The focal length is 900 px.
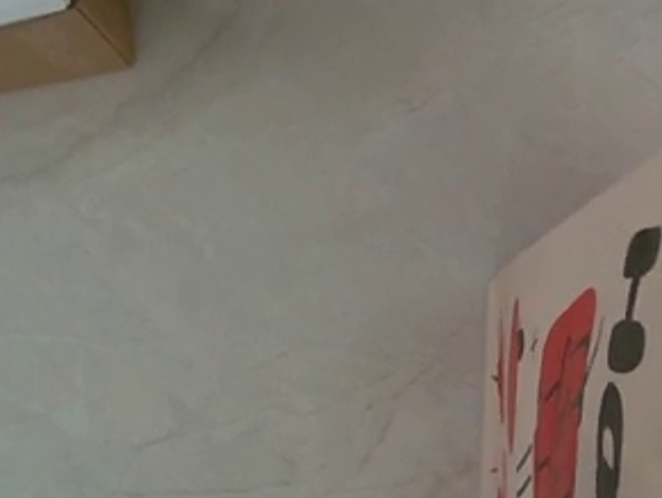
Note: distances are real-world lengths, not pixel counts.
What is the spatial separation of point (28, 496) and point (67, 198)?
0.104 meters

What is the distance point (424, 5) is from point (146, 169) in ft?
0.391

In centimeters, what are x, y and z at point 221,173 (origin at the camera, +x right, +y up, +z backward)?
(-3.8, 2.7, -33.4)

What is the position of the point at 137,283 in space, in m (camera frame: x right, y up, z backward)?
(-0.067, -0.012, -0.332)

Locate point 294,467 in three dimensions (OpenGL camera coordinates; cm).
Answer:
(-1.2, -7.7, -32.2)

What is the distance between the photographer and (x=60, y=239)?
1.101ft

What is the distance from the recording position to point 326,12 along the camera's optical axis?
1.107 feet

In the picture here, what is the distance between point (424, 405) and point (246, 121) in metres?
0.122

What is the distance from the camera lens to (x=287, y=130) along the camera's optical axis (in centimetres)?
33.4

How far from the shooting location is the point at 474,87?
33.1cm

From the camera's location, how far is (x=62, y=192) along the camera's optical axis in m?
0.337

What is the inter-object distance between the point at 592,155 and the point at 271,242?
12.3 centimetres

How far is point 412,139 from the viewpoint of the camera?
33.0cm

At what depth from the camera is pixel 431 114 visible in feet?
1.085

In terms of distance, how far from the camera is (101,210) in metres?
0.336

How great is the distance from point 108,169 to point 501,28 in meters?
0.154

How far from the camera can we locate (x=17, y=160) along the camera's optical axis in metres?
0.340

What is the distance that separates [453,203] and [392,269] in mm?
33
